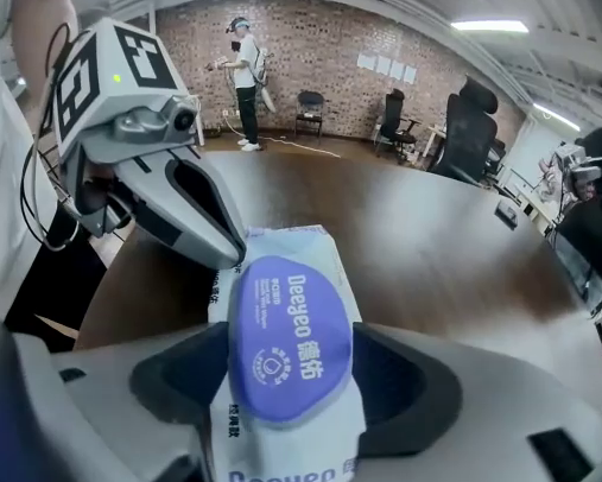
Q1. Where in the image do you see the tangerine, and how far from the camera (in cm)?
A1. tangerine not found

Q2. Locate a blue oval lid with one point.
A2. (289,336)

